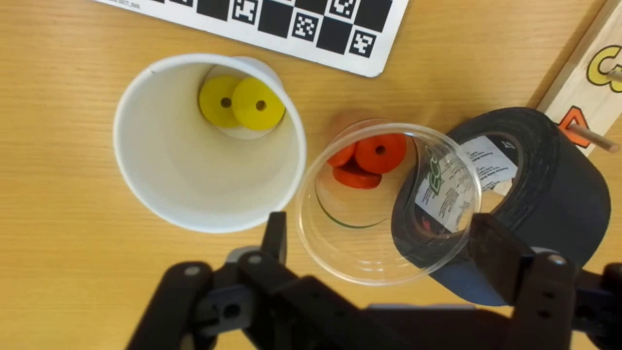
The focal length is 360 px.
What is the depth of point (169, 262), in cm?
33.1
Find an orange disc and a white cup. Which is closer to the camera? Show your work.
Orange disc: at (381, 149), depth ≈ 26.0 cm
White cup: at (210, 179), depth ≈ 22.1 cm
Comparison: 22.1 < 26.0
Answer: white cup
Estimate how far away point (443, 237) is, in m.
0.211
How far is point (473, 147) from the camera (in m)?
0.254
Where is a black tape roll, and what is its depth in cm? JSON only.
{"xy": [554, 209], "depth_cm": 17.8}
